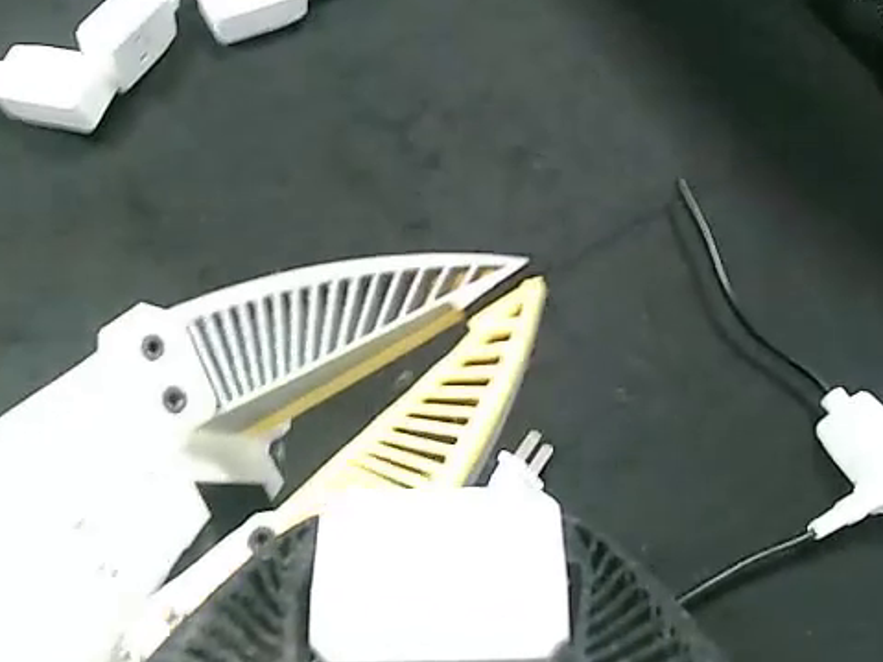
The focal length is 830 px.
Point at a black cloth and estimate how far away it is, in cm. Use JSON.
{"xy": [504, 111], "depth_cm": 42.9}
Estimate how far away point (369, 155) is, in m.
0.411
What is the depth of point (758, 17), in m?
0.470
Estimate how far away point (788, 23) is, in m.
0.471
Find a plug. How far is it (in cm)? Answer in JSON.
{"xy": [242, 4], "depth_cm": 41.6}
